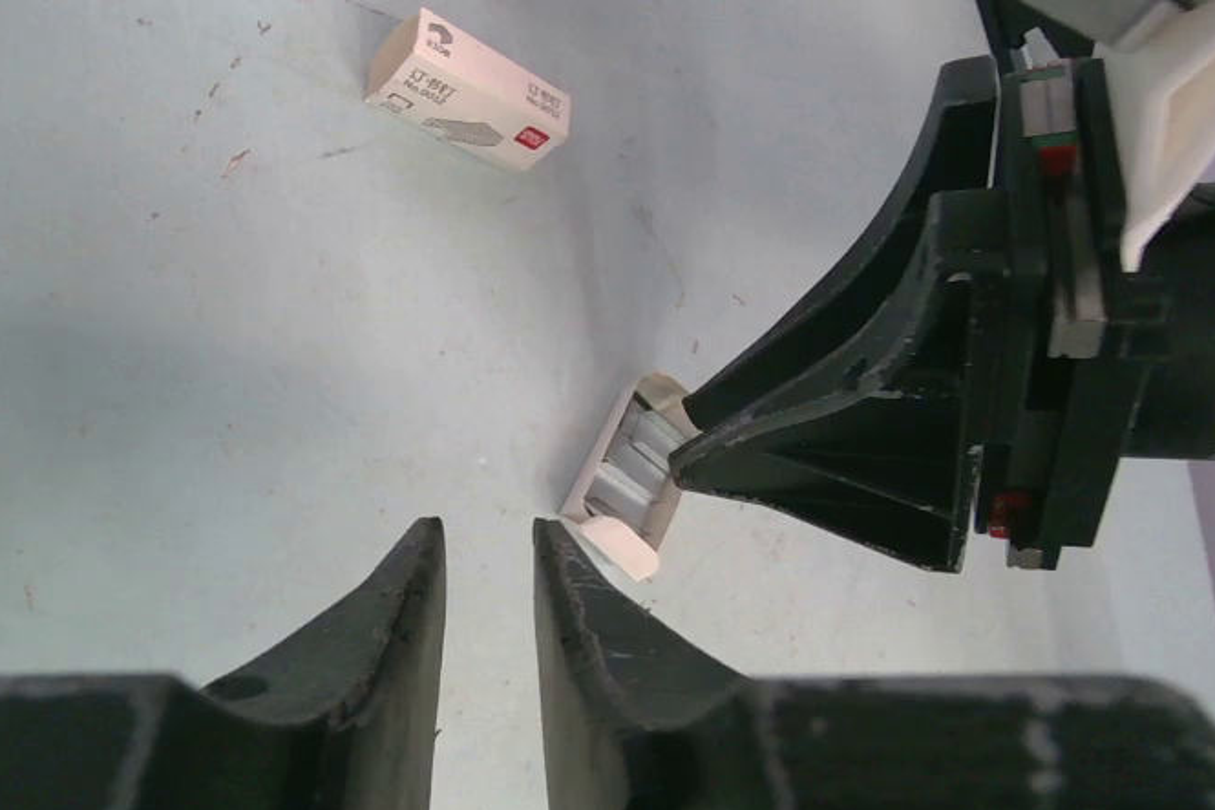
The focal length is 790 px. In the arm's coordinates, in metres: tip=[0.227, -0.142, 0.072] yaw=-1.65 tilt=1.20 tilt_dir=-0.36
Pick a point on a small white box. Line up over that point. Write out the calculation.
Small white box: at (444, 83)
Spot straight below the gripper: (340, 558)
Error right in the image: about 0.012 m
Error up in the image: about 0.128 m
Image right, in the arm's axes = (cos(yaw), sin(yaw)) = (cos(-1.65), sin(-1.65)) = (-0.079, -0.997)
Image up, in the arm's axes = (-sin(yaw), cos(yaw)) = (0.997, -0.079)
Move = error right * image right + error up * image up = 0.012 * (-0.079, -0.997) + 0.128 * (0.997, -0.079) = (0.127, -0.022) m
Goal = tip + move = (0.227, -0.142) + (0.127, -0.022) = (0.354, -0.164) m
Length of the move = sqrt(0.127^2 + (-0.022)^2) = 0.129 m
Lined up already (within 0.02 m)? 0.129 >= 0.02, so no
